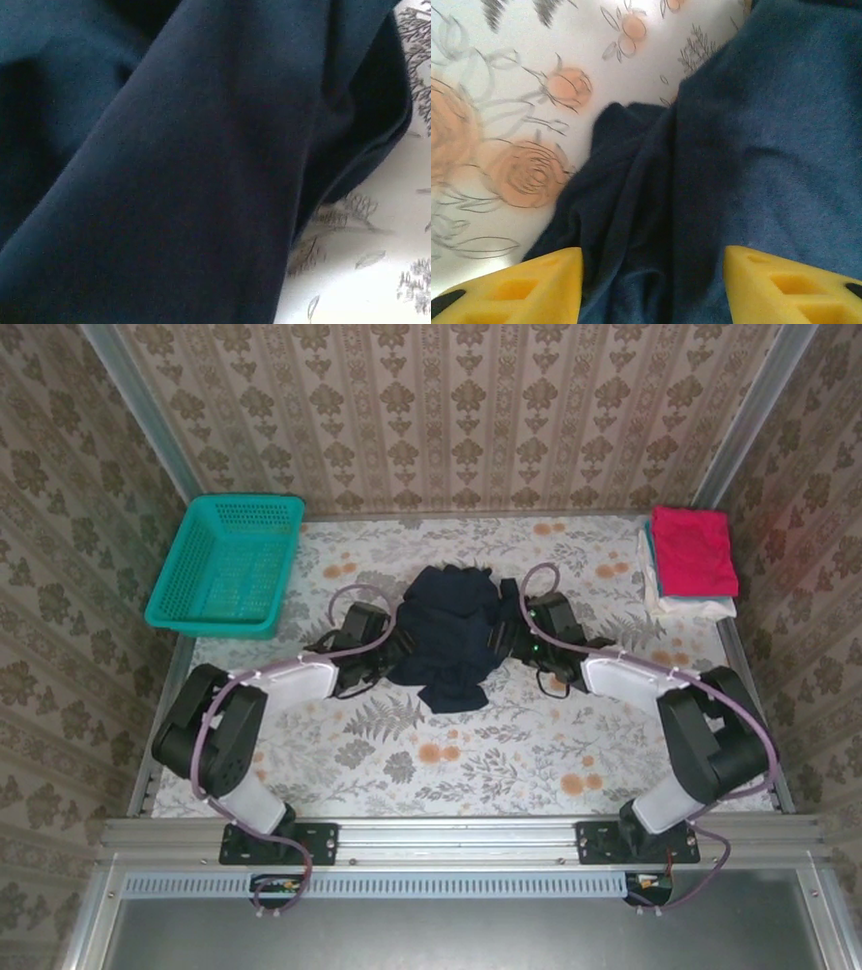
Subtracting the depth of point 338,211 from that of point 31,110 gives -25 mm.
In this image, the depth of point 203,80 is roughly 98 mm.
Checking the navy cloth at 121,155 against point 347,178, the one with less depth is the navy cloth at 121,155.
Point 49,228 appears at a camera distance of 82 mm.
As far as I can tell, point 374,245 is 135 mm from the camera.
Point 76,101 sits 122 mm from the camera.
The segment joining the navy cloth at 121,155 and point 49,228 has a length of 20 mm.
